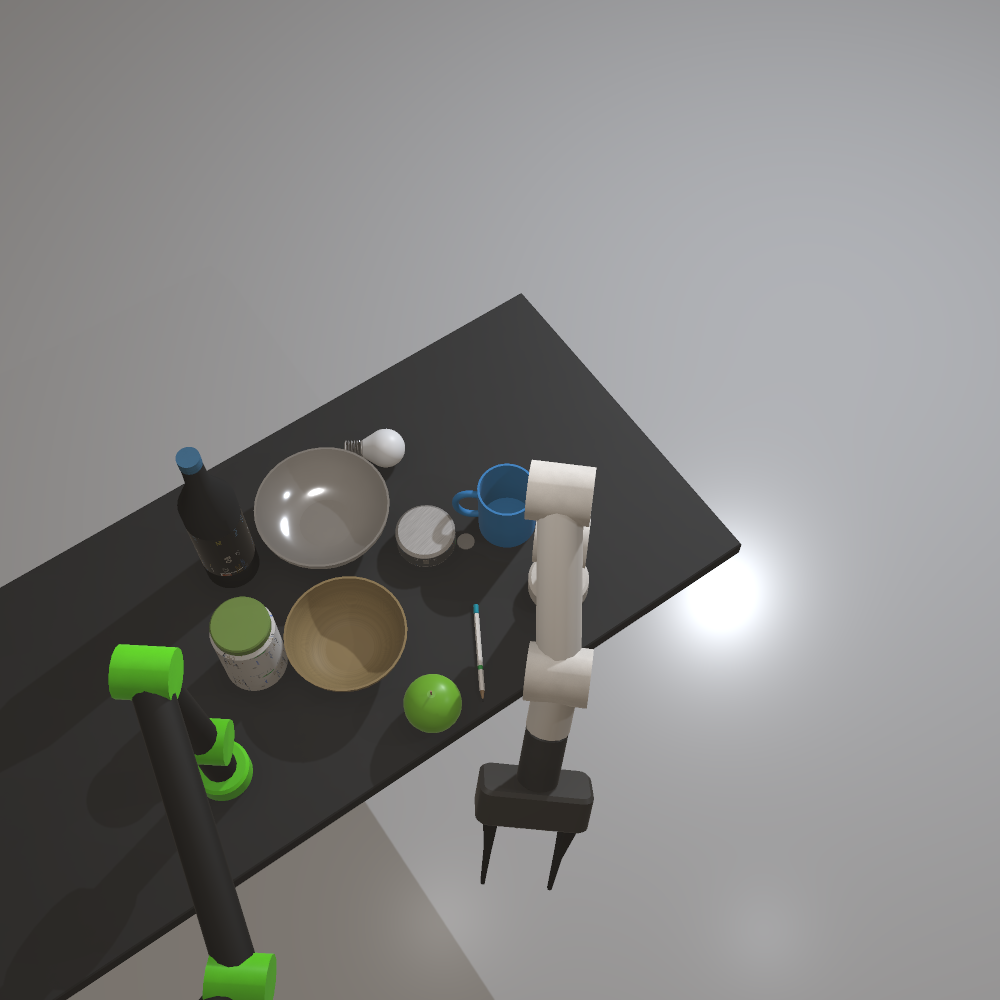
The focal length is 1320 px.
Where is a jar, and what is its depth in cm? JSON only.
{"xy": [248, 643], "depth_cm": 167.7}
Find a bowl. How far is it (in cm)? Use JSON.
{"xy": [345, 634], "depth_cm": 182.5}
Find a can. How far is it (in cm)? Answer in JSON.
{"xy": [425, 535], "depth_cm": 186.3}
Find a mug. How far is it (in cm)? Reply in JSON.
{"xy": [501, 498], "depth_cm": 192.6}
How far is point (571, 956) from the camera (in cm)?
231.0
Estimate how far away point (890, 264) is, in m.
3.029
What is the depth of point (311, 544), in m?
1.892
